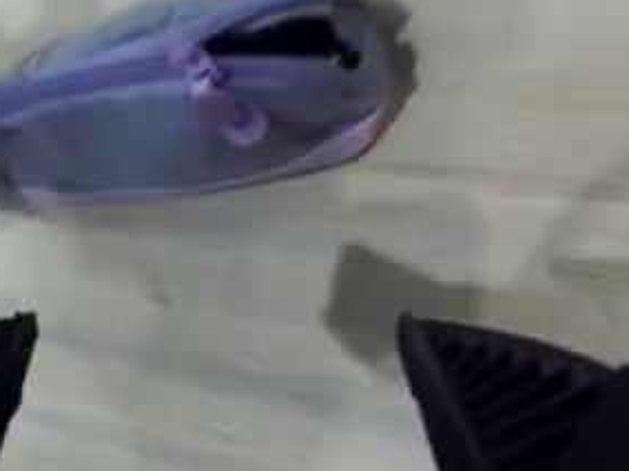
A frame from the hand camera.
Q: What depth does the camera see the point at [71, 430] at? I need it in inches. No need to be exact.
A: About 17 in
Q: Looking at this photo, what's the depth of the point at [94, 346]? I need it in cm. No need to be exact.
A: About 42 cm
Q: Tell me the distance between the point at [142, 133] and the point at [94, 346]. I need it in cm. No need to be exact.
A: About 15 cm
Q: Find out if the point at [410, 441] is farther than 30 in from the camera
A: Nope
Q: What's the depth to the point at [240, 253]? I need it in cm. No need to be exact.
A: About 39 cm
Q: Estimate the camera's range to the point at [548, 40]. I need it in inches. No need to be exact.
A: About 13 in
